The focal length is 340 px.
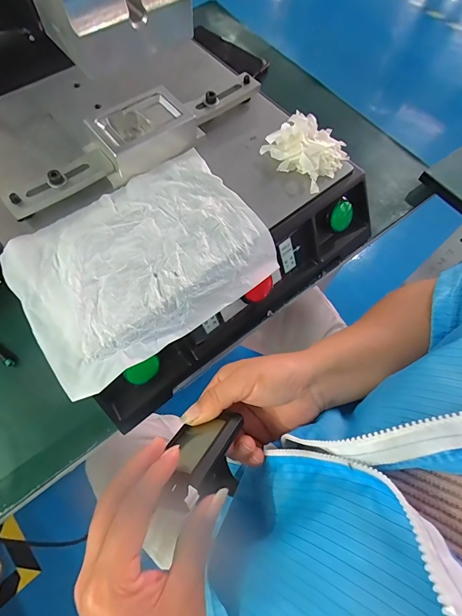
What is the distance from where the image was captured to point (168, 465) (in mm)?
226

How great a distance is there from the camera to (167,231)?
34.3 cm

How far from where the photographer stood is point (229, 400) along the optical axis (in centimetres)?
26.8

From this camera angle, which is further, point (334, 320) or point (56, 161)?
point (334, 320)

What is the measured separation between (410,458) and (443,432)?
2.2cm

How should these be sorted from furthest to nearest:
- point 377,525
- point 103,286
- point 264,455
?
1. point 103,286
2. point 264,455
3. point 377,525

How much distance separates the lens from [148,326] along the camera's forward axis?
0.304 metres

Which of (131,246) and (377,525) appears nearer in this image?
(377,525)

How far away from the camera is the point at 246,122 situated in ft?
1.343

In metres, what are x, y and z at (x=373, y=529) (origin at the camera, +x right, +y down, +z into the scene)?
(0.073, 0.114, 0.173)

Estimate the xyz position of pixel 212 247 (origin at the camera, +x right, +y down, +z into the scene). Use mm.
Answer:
(-19, -61, 338)

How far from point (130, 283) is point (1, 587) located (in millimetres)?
972

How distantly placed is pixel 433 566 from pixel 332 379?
6.17 inches

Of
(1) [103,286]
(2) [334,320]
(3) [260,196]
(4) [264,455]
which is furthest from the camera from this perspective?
(2) [334,320]

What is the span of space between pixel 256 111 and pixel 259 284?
22.6 centimetres

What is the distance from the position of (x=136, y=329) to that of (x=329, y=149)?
28.3 centimetres

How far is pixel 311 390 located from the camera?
282 millimetres

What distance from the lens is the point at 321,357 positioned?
29.4 cm

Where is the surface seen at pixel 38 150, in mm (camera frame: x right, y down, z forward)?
(-217, -177, 379)

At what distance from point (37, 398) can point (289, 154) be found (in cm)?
38.3

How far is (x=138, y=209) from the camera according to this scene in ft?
1.139

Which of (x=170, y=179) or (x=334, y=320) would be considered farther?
(x=334, y=320)

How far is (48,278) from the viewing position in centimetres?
31.6
